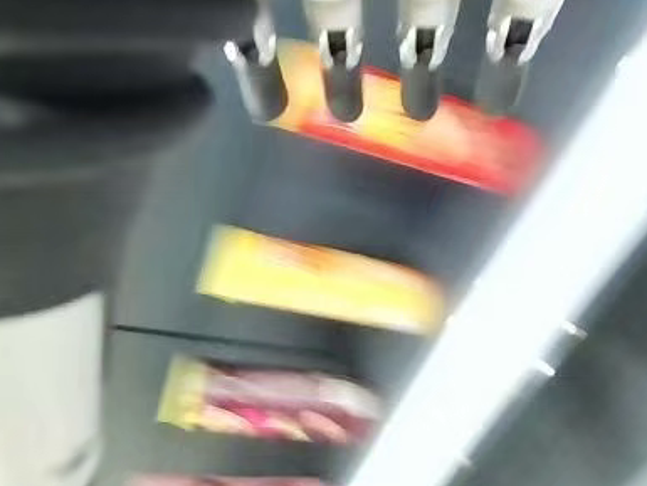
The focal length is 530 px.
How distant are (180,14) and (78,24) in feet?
0.033

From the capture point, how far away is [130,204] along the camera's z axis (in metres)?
0.072

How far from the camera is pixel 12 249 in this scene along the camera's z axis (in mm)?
68

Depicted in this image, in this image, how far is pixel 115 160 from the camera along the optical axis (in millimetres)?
63

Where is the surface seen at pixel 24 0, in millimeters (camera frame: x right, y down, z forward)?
(-26, -21, 49)

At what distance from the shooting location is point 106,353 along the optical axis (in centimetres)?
9.8

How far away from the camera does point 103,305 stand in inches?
3.26

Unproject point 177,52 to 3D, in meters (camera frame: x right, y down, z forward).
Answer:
(-0.016, -0.021, 0.060)

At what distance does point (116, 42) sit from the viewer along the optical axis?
54 millimetres

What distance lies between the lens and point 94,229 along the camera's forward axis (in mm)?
70

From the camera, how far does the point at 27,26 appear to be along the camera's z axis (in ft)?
0.162

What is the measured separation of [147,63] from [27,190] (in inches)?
0.76

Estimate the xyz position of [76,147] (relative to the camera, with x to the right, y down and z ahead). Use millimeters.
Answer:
(-26, -10, 59)

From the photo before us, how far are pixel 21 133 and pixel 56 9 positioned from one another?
0.014m

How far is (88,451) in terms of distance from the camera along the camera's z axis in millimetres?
111
